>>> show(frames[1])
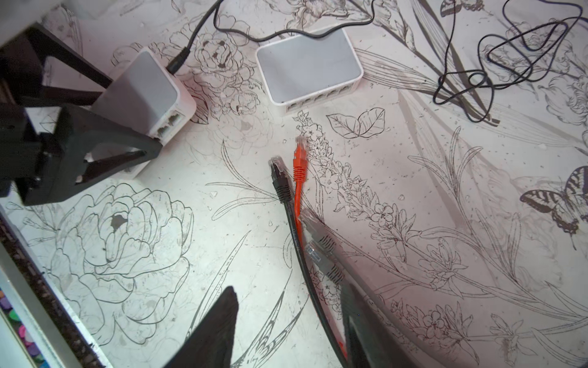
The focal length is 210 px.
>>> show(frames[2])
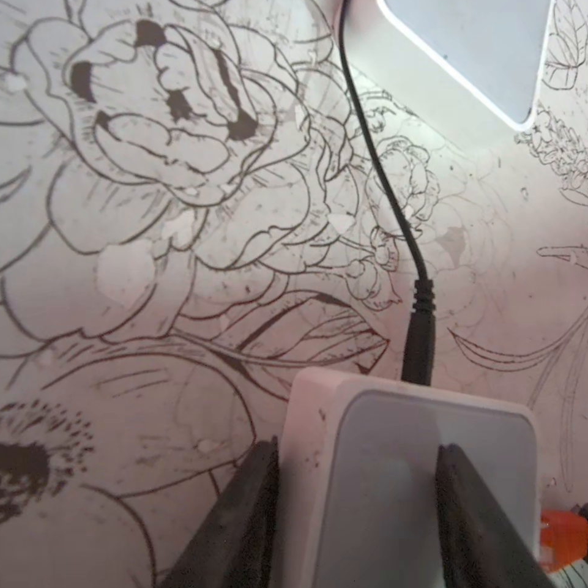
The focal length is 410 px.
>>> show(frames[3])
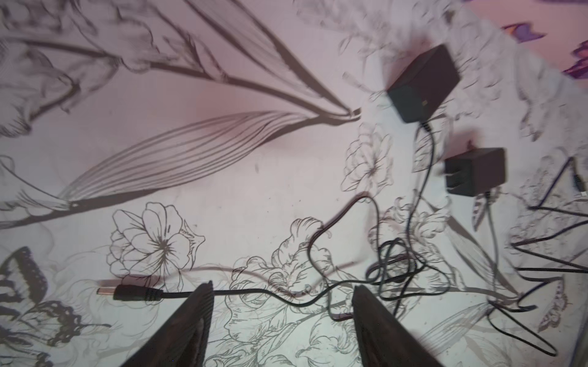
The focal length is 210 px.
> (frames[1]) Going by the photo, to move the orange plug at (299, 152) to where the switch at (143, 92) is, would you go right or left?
Left.
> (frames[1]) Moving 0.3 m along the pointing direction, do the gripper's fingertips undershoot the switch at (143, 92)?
Nope.
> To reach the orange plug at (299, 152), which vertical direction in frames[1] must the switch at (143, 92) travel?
Down.
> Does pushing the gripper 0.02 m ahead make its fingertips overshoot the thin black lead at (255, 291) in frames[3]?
Nope.
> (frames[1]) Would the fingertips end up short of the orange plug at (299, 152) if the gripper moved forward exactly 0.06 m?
Yep.
